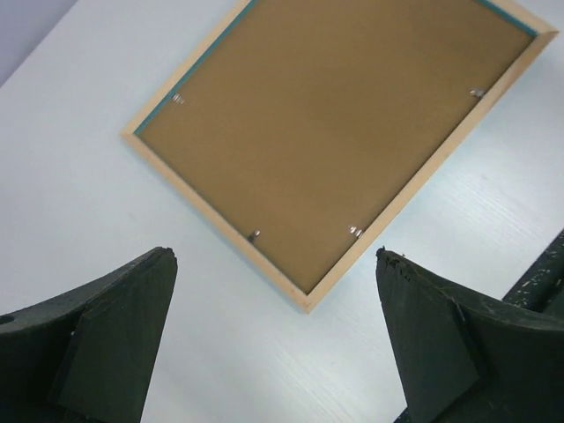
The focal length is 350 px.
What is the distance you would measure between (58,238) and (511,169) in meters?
0.581

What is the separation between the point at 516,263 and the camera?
387 mm

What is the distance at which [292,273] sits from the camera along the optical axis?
1.344ft

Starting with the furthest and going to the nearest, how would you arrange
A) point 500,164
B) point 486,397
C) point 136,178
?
point 136,178 > point 500,164 > point 486,397

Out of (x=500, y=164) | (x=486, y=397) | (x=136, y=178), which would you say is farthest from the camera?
(x=136, y=178)

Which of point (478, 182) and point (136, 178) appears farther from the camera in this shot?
point (136, 178)

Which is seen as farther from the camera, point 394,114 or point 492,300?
point 394,114

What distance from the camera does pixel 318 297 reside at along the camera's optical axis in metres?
0.395

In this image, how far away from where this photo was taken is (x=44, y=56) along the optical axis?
50.4 centimetres

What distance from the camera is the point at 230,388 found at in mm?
410

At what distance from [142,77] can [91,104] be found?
0.083 m

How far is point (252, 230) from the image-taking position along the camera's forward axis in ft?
1.386

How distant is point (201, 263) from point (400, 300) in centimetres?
34.6

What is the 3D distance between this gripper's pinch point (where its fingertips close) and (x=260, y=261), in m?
0.263

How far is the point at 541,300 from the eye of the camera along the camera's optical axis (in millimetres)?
382

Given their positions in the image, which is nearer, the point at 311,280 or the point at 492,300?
the point at 492,300

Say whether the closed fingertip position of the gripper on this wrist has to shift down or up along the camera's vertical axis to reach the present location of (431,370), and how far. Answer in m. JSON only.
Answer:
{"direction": "down", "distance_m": 0.026}

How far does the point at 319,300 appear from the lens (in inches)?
15.54

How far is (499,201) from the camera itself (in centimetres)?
39.7

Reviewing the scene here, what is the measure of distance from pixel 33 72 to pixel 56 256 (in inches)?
10.87

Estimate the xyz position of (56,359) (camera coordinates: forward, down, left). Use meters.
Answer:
(0.070, 0.030, 0.046)

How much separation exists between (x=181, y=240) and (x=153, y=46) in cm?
27.7

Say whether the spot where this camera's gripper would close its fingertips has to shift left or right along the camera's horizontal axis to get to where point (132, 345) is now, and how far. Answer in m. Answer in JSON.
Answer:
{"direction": "left", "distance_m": 0.043}

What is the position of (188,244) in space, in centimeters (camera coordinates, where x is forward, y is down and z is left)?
(43.9, 3.9, 12.0)

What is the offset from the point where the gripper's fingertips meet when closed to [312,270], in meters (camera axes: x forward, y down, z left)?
(0.258, 0.049, -0.038)

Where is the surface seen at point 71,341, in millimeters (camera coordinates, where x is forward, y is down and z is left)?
(75, 28, 46)

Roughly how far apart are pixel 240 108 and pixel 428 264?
0.300 metres
